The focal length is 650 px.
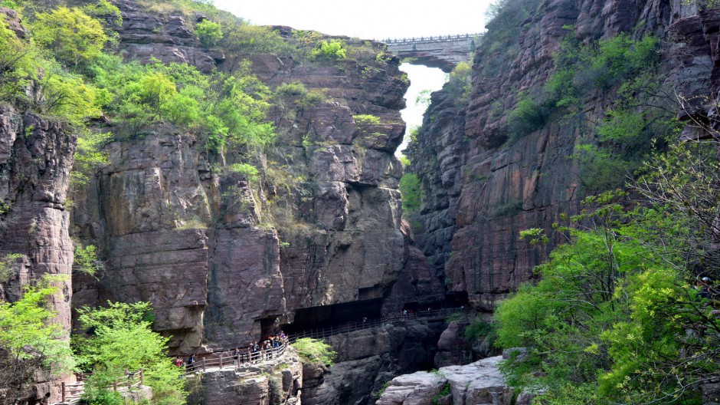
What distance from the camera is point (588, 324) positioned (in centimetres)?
2083

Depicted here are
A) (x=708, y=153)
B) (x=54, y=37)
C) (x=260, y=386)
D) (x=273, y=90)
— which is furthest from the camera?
(x=273, y=90)

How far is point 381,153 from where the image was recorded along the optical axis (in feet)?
150

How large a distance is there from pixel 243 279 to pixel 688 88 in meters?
22.0

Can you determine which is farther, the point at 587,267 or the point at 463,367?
the point at 463,367

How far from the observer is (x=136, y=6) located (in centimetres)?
4409

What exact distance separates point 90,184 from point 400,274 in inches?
927

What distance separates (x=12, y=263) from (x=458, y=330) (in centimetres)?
2893

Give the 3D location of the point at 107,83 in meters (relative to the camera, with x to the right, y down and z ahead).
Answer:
(-13.44, -6.34, 34.59)

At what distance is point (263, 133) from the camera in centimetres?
3981

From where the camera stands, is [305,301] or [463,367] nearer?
[463,367]

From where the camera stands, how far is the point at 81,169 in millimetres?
30281

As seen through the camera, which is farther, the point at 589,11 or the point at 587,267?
the point at 589,11

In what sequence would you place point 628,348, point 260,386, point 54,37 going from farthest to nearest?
point 54,37 > point 260,386 > point 628,348

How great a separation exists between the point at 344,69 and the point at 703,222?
38730 mm

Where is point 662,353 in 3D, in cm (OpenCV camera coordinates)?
(650, 324, 1398)

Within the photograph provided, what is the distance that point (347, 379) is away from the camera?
39.6 m

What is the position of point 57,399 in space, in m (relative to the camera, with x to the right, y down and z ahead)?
(-10.65, 6.91, 22.83)

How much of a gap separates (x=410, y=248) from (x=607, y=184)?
73.2ft

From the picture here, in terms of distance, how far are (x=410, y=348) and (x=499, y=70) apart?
823 inches

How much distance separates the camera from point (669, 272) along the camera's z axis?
46.6ft

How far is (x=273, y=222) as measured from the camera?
123 ft

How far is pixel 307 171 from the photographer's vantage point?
41.7 metres
